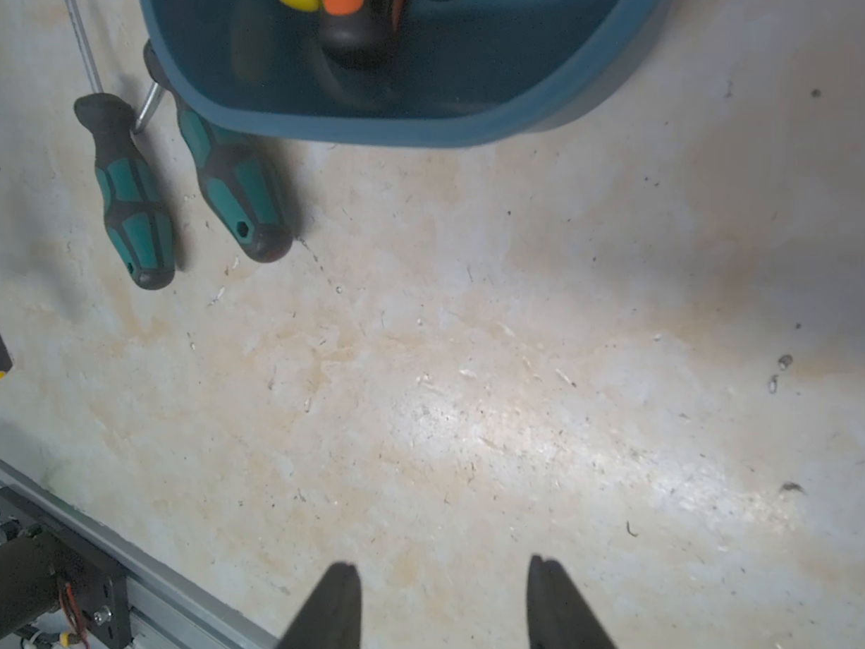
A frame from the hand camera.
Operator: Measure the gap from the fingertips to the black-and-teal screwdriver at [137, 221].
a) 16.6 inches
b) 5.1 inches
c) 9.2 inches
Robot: c
